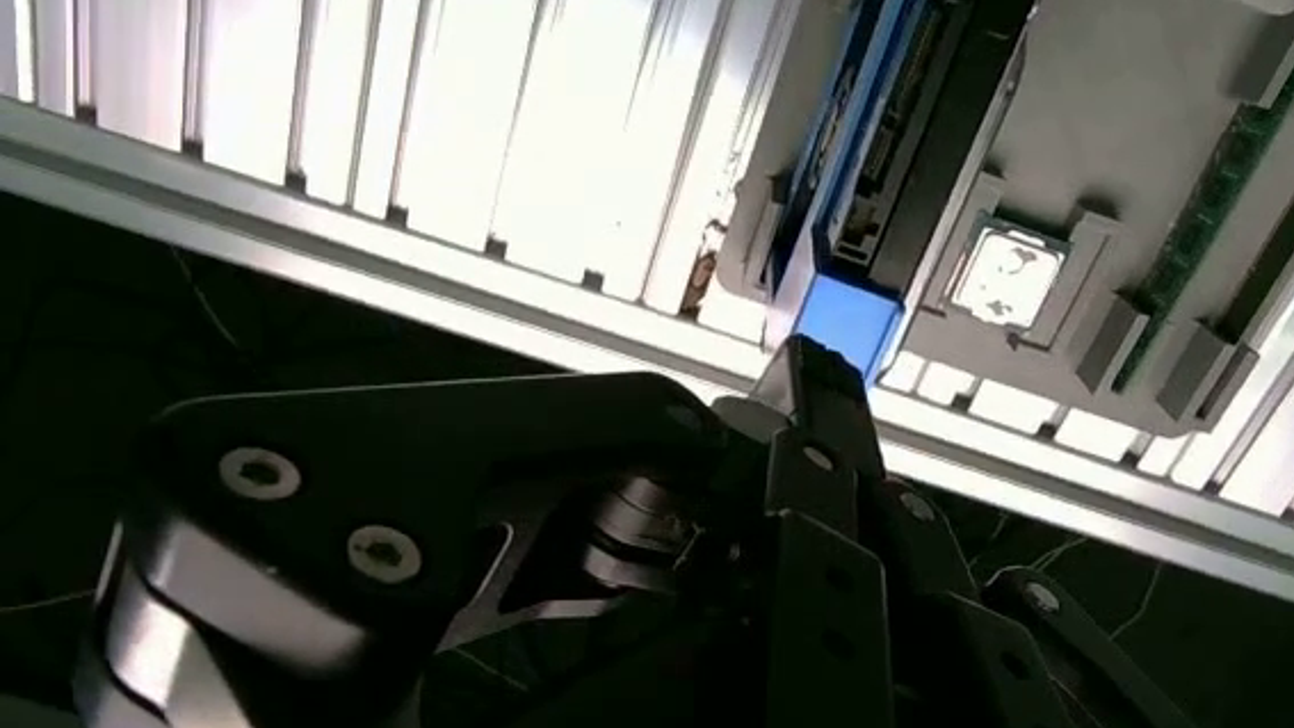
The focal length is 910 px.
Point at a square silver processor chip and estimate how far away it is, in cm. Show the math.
Location: (1012, 268)
Edges: (988, 320), (1026, 232)
Size in the image = √((1026 - 988)² + (320 - 232)²) = 96 px
Actual size ≈ 3.4 cm
Depth = focal length × actual size / size in the image = 910 × 3.4 / 96 = 32.2 cm
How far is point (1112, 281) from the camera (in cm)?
34.2
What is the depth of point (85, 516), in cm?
143.3
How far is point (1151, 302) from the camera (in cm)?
33.1
